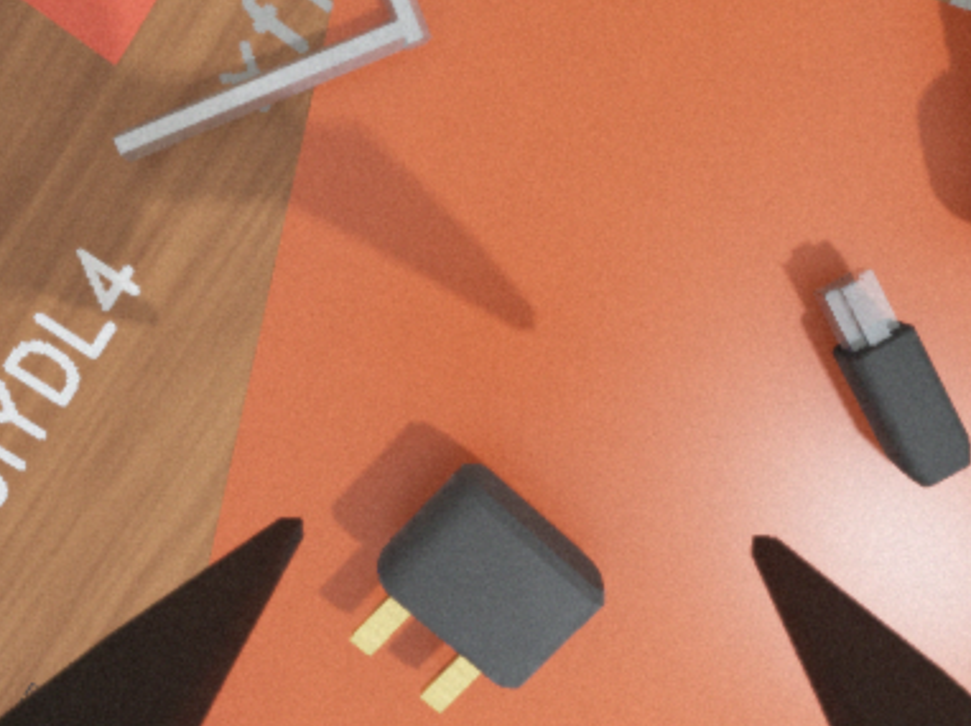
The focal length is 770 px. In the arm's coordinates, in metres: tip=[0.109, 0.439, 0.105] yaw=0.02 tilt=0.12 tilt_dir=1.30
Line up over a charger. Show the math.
Charger: pixel (482, 584)
Going straight down, the gripper lands at: (522, 443)
Gap right in the picture ~ -0.009 m
Gap up in the picture ~ -0.026 m
Picture right, in the arm's axes = (cos(yaw), sin(yaw)) = (cos(0.02), sin(0.02)) = (1.000, 0.020)
Picture up, in the arm's axes = (-sin(yaw), cos(yaw)) = (-0.020, 1.000)
Move = gap right * picture right + gap up * picture up = -0.009 * (1.000, 0.020) + (-0.026) * (-0.020, 1.000) = (-0.008, -0.026) m
New position = tip + move = (0.109, 0.439) + (-0.008, -0.026) = (0.101, 0.413) m
Length of the move = sqrt((-0.008)**2 + (-0.026)**2) = 0.027 m
Lined up before the move (within 0.02 m)? 0.027 >= 0.02, so no
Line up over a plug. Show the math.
Plug: pixel (893, 380)
Going straight down, the gripper lands at: (522, 443)
Gap right in the picture ~ 0.080 m
Gap up in the picture ~ 0.020 m
Picture right, in the arm's axes = (cos(yaw), sin(yaw)) = (cos(0.02), sin(0.02)) = (1.000, 0.020)
Picture up, in the arm's axes = (-sin(yaw), cos(yaw)) = (-0.020, 1.000)
Move = gap right * picture right + gap up * picture up = 0.080 * (1.000, 0.020) + 0.020 * (-0.020, 1.000) = (0.080, 0.022) m
New position = tip + move = (0.109, 0.439) + (0.080, 0.022) = (0.189, 0.461) m
Length of the move = sqrt(0.080**2 + 0.022**2) = 0.083 m
Lined up before the move (within 0.02 m)? 0.083 >= 0.02, so no
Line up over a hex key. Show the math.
Hex key: pixel (304, 67)
Going straight down, the gripper lands at: (522, 443)
Gap right in the picture ~ -0.049 m
Gap up in the picture ~ 0.083 m
Picture right, in the arm's axes = (cos(yaw), sin(yaw)) = (cos(0.02), sin(0.02)) = (1.000, 0.020)
Picture up, in the arm's axes = (-sin(yaw), cos(yaw)) = (-0.020, 1.000)
Move = gap right * picture right + gap up * picture up = -0.049 * (1.000, 0.020) + 0.083 * (-0.020, 1.000) = (-0.051, 0.082) m
New position = tip + move = (0.109, 0.439) + (-0.051, 0.082) = (0.058, 0.521) m
Length of the move = sqrt((-0.051)**2 + 0.082**2) = 0.097 m
Lined up before the move (within 0.02 m)? 0.097 >= 0.02, so no
